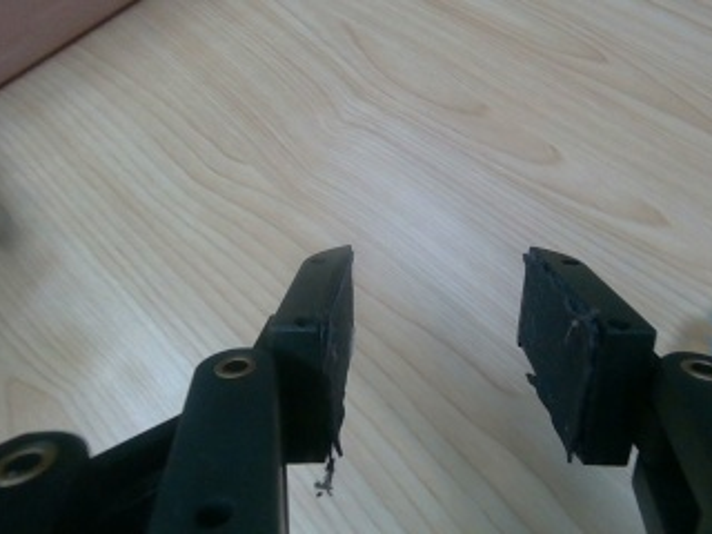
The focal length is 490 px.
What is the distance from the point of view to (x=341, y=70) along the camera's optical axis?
0.815ft

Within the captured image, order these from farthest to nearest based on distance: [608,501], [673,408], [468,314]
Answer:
[468,314], [608,501], [673,408]

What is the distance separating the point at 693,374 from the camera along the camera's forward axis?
2.51 inches

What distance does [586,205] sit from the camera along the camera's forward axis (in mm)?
193

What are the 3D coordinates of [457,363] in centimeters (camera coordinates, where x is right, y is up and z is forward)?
(3.7, -3.5, 17.4)

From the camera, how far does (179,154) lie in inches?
9.42

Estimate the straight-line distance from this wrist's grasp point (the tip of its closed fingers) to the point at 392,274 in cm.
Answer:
8.3

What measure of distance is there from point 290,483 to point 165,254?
0.362 ft

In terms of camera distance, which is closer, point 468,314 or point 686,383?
point 686,383

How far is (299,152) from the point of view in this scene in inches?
9.00

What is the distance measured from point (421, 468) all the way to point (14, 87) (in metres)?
0.292

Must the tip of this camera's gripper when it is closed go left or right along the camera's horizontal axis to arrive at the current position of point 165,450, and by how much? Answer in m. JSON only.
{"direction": "left", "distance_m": 0.043}

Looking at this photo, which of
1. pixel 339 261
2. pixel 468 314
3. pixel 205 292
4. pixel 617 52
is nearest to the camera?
pixel 339 261

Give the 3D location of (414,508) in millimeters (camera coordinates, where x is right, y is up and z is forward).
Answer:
(19, -79, 156)

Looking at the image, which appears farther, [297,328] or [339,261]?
[339,261]

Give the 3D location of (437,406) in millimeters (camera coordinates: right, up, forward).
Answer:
(29, -49, 169)

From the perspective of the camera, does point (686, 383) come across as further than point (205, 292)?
No

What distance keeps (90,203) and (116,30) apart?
0.398 ft

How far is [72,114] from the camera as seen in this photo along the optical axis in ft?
0.862

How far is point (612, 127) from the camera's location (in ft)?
0.681

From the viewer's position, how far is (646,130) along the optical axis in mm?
204

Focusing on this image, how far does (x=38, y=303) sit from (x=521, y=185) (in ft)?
0.694

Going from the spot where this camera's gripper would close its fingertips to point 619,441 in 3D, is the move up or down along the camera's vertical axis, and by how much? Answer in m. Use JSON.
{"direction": "down", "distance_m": 0.021}

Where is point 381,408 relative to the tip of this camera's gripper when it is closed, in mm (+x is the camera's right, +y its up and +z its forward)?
(-8, -44, 61)

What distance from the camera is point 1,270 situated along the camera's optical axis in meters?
0.225

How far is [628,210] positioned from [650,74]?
3.11 inches

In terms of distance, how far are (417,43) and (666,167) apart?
0.136m
